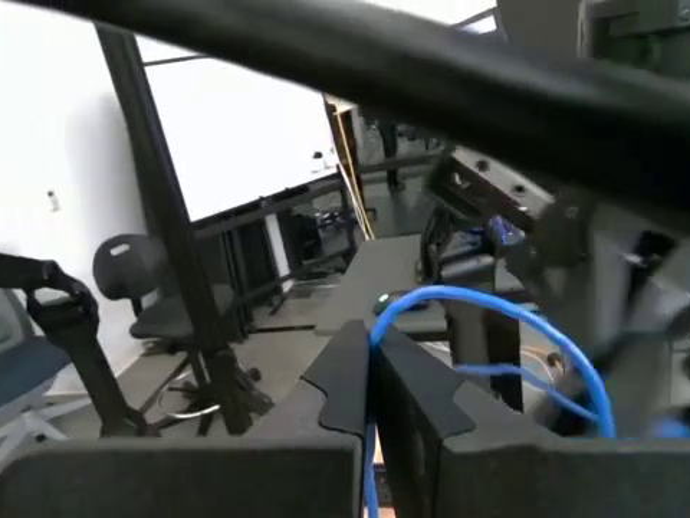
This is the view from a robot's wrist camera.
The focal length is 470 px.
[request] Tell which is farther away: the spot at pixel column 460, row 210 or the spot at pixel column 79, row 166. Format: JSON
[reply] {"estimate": "spot at pixel column 79, row 166"}
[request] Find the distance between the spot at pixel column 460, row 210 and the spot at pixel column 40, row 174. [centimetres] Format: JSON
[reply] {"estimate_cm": 294}
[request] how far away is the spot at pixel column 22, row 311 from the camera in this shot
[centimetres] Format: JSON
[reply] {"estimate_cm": 247}
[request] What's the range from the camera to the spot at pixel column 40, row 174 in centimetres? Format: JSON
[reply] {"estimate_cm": 253}
